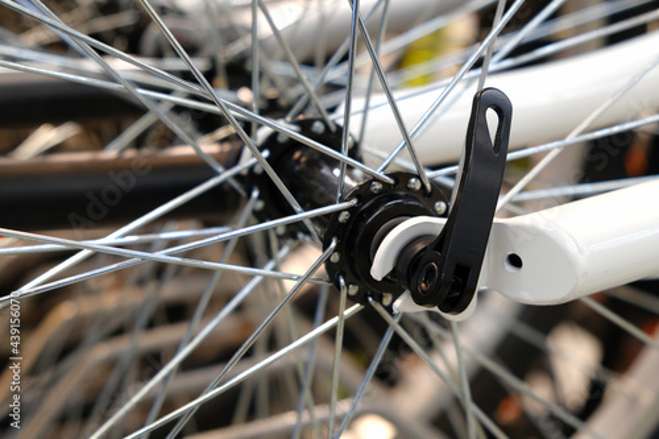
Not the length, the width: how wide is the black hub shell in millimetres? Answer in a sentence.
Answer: The black hub shell is approximately 44 mm in width.
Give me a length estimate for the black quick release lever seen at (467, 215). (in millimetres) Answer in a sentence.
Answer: Judging from the image, the black quick release lever seen at (467, 215) is about 64 mm long.
